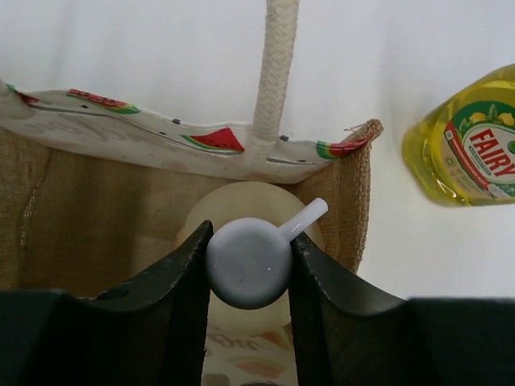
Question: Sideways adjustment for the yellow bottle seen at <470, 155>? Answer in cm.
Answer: 15.6 centimeters right

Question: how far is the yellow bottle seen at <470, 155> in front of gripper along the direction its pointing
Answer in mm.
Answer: 89 millimeters

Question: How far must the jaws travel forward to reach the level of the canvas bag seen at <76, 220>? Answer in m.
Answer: 0.069 meters

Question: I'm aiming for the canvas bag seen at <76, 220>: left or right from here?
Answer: left

